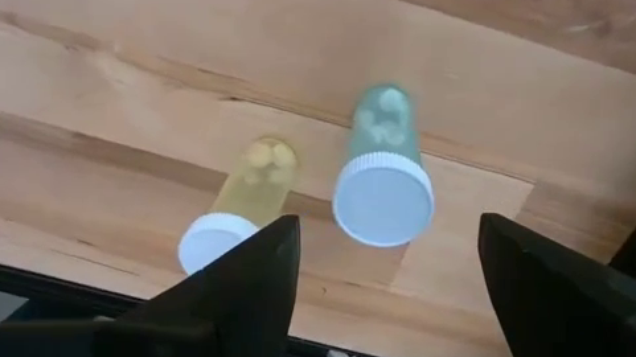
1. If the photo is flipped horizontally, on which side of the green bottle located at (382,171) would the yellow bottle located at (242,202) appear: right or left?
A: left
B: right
B
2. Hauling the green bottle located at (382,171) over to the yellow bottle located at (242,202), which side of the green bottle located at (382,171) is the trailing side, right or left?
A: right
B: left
A
